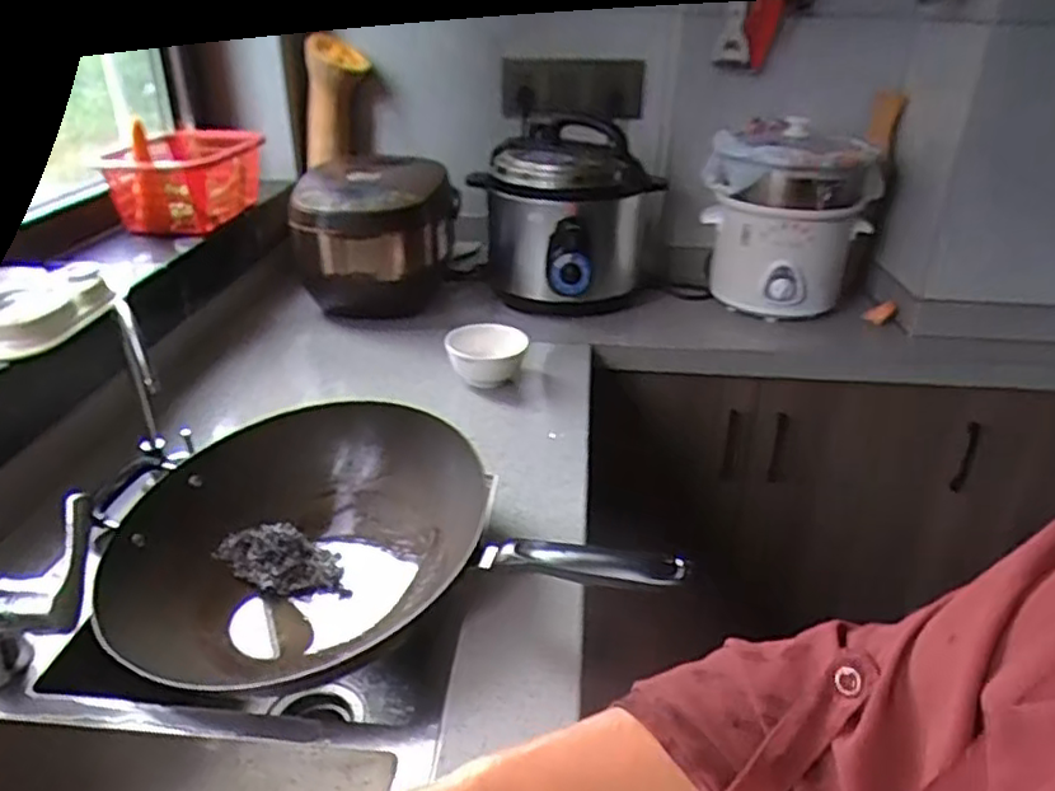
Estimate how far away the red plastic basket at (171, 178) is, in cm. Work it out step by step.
Edge pixels: (97, 168), (260, 168)
True size: about 28.4 cm
Apparent size = 260 - 97 = 163 px
Focal length: about 760 px
Distance from the camera = focal length * true size / apparent size = 760 * 28.4 / 163 = 132.4 cm
